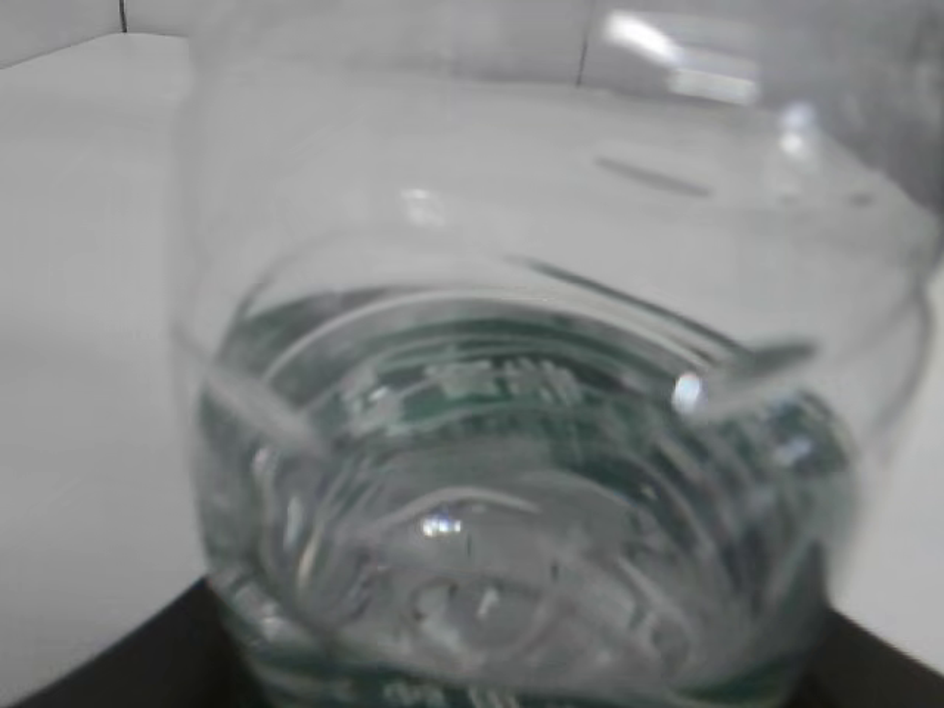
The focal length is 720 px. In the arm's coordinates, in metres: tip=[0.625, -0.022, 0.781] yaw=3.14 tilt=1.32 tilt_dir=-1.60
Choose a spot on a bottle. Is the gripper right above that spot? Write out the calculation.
Bottle: at (518, 487)
Spot straight below the gripper: (461, 683)
Gap right in the picture ≈ 0.014 m
Gap up in the picture ≈ 0.054 m
Picture right, in the arm's axes = (cos(yaw), sin(yaw)) = (cos(3.14), sin(3.14)) = (-1.000, 0.002)
Picture up, in the arm's axes = (-sin(yaw), cos(yaw)) = (-0.002, -1.000)
Move = gap right * picture right + gap up * picture up = 0.014 * (-1.000, 0.002) + 0.054 * (-0.002, -1.000) = (-0.014, -0.054) m
New position = tip + move = (0.625, -0.022) + (-0.014, -0.054) = (0.611, -0.076) m
Length of the move = sqrt((-0.014)^2 + (-0.054)^2) = 0.056 m
Lined up (within 0.02 m)? 0.056 >= 0.02, so no
